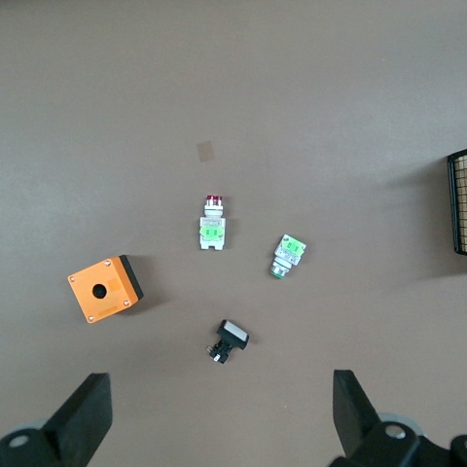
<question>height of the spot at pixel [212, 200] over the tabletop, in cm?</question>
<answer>2.1 centimeters</answer>
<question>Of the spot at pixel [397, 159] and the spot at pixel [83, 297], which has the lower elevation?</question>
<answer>the spot at pixel [397, 159]</answer>
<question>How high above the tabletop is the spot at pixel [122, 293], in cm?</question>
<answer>6.4 centimeters</answer>
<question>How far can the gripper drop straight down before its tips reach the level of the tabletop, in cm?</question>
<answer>44.3 centimeters</answer>
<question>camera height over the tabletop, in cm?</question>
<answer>60.3 centimeters</answer>
